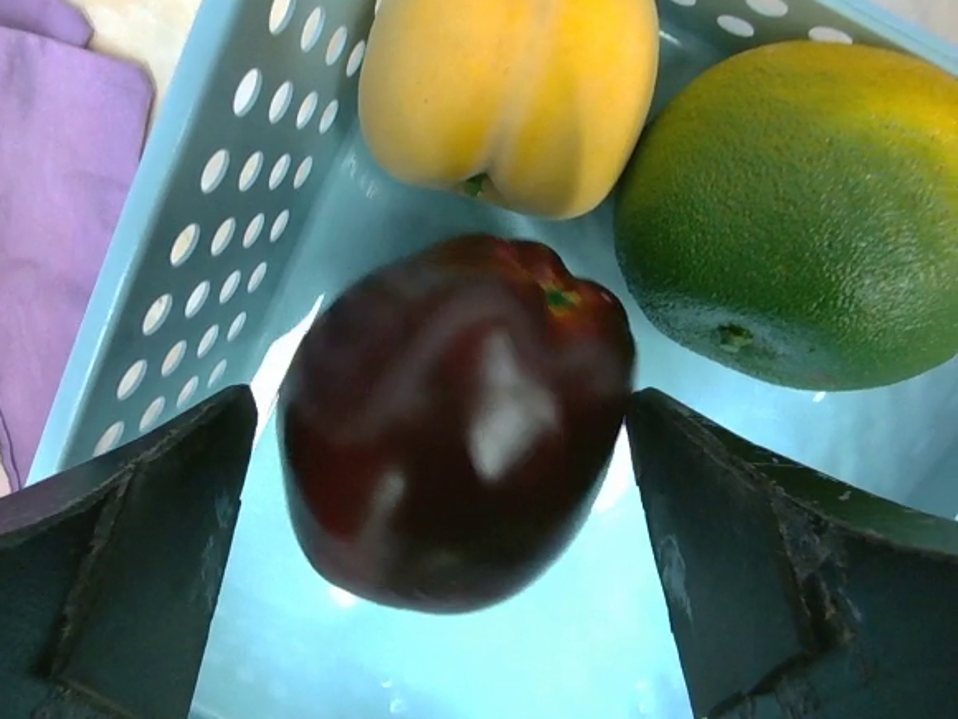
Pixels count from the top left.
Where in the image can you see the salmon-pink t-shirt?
This image doesn't seem to have a salmon-pink t-shirt in it.
Give a pixel on the yellow pepper, and its distance along the optical axis in inches.
(504,66), 4.5 inches
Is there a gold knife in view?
No.
Find the green fruit. Give the pixel, then the depth in inches.
(801,207), 4.3 inches
At which pixel can you see the dark red-purple fruit, and how far away, in inches?
(455,422), 4.5 inches
